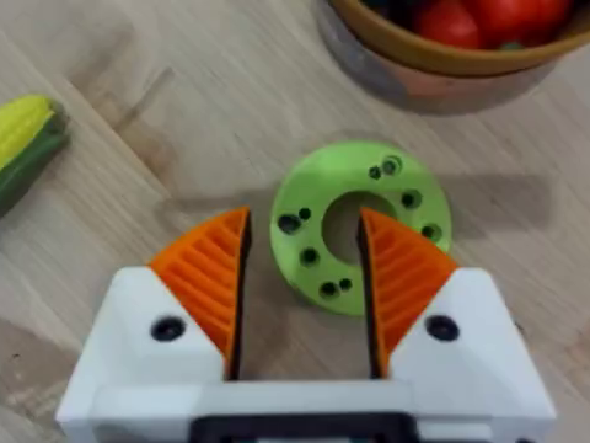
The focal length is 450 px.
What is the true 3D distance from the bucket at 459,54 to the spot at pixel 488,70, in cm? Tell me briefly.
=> The Euclidean distance from the bucket at 459,54 to the spot at pixel 488,70 measures 2.1 centimeters.
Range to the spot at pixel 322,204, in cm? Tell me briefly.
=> Measured from the camera, the spot at pixel 322,204 is 22.1 centimeters away.
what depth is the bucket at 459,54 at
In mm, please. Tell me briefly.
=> The bucket at 459,54 appears at a camera distance of 138 millimeters.
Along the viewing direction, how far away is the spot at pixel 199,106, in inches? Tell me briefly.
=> The distance between the lens and the spot at pixel 199,106 is 9.5 inches.
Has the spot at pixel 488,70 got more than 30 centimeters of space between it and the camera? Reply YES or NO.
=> NO
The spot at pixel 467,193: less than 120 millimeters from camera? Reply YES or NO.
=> NO
